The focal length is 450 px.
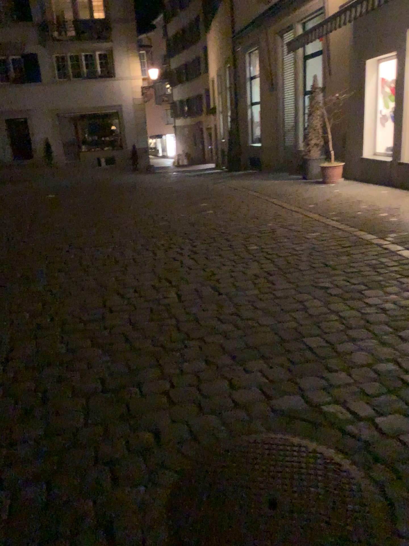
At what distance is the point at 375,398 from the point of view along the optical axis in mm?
2119

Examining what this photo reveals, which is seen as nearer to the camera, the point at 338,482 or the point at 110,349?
the point at 338,482

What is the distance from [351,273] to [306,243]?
3.56 ft

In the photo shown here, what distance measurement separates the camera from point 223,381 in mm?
2307

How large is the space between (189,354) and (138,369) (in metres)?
0.31

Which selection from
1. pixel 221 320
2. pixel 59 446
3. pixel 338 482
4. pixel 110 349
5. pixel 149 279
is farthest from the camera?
pixel 149 279

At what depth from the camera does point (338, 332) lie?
2777 mm

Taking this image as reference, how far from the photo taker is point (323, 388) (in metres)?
2.21

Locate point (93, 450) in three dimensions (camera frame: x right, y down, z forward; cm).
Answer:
(-46, 76, 188)

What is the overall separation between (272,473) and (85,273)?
9.70 feet

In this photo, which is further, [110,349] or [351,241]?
[351,241]

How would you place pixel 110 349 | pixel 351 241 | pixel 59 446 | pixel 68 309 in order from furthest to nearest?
pixel 351 241 → pixel 68 309 → pixel 110 349 → pixel 59 446

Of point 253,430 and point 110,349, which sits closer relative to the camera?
point 253,430

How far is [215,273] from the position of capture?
4.04 m

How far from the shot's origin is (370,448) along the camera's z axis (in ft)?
5.89

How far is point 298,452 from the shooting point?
1.80m

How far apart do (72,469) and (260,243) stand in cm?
354

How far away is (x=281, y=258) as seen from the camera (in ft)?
14.3

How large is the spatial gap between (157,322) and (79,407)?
1.00 meters

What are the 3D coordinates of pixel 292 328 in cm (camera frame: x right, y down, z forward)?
(56, 39, 287)

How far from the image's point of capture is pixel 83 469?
178 cm

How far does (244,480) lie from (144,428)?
517mm

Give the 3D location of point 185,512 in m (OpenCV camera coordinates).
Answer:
(-0.06, 0.85, 1.56)
